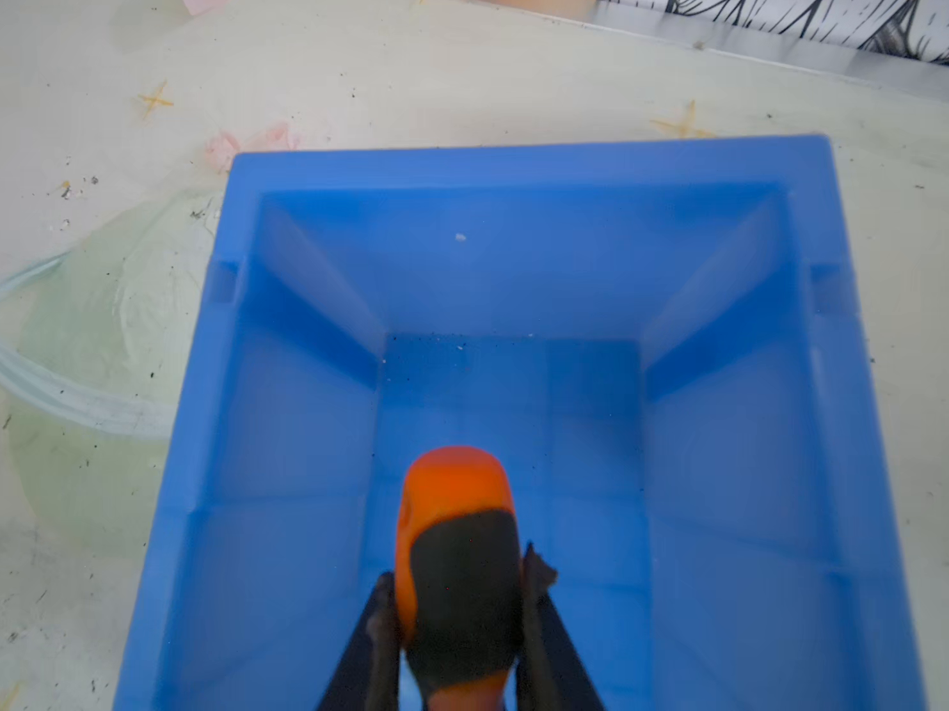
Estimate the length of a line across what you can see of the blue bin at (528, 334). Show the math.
Physical size ≈ 15.1 cm
Opposite edges: (175, 423), (877, 423)
Apparent size = 877 - 175 = 702 px
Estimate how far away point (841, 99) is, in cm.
22.2
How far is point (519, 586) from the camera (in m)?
0.08
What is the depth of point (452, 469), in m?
0.08
